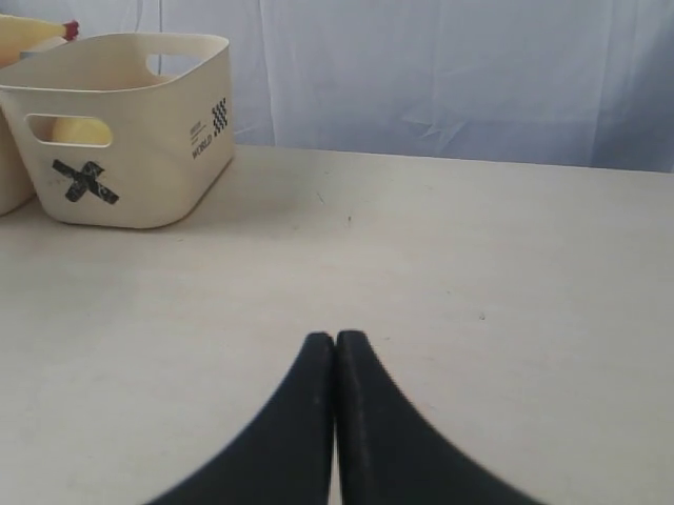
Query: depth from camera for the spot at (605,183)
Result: About 23.4 inches
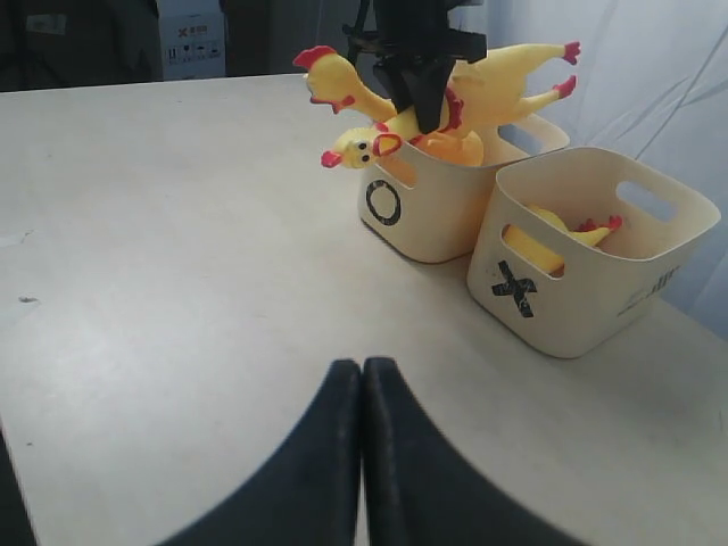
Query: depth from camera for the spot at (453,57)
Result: About 19.5 inches
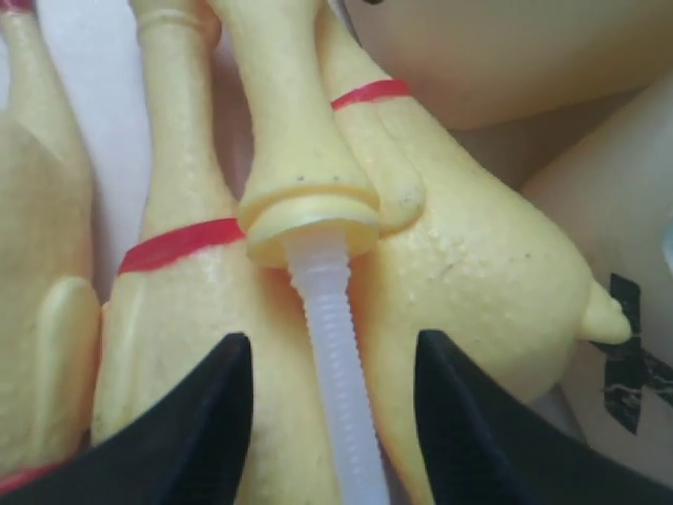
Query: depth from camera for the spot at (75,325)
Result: About 5.9 inches
